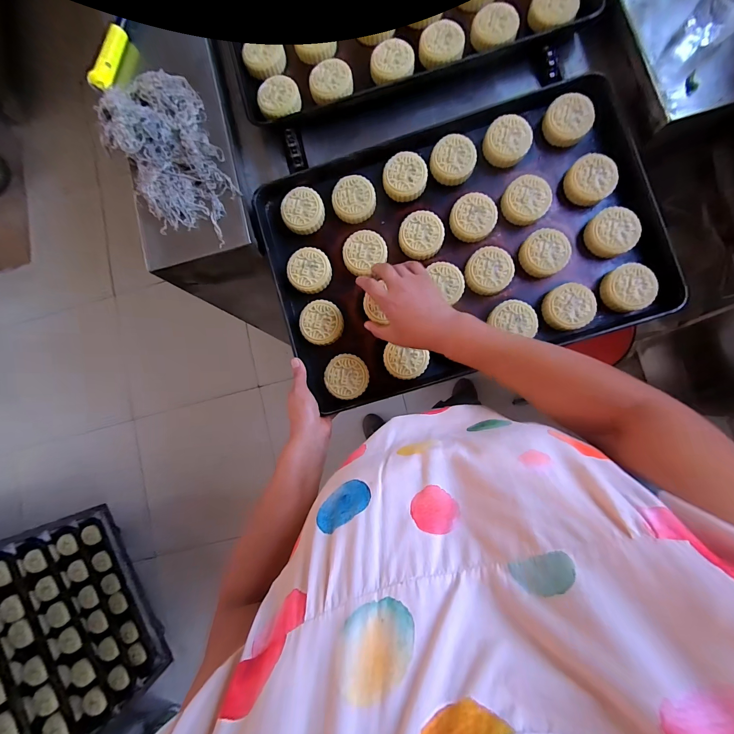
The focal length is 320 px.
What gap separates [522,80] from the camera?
0.54 m

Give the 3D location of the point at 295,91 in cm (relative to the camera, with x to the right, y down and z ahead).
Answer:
(-12.0, -46.4, 53.4)

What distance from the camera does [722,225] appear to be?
649 mm

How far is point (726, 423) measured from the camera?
78.4 cm

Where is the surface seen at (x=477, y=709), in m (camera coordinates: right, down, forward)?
(0.049, 0.153, 0.142)

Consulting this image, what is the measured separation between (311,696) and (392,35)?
0.84 metres

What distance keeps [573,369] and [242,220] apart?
51.6cm

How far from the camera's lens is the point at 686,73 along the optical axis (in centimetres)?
46.3

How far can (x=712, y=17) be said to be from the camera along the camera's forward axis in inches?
16.96

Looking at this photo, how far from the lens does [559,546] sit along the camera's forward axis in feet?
0.60

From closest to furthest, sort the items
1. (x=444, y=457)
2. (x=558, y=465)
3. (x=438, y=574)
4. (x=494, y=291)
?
(x=438, y=574) → (x=558, y=465) → (x=444, y=457) → (x=494, y=291)

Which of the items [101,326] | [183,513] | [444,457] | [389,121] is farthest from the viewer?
[101,326]

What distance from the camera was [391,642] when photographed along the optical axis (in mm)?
170

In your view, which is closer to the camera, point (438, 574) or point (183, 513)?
point (438, 574)

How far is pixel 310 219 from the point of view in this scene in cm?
52.4

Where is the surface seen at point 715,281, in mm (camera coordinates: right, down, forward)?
(876, -215, 798)

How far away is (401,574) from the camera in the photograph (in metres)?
0.20

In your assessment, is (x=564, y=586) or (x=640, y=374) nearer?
(x=564, y=586)

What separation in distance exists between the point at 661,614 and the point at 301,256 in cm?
53.3

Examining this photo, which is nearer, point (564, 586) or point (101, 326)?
point (564, 586)

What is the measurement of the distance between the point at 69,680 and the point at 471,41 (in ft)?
6.10

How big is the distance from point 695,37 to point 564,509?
0.72 metres

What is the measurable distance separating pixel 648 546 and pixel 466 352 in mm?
242
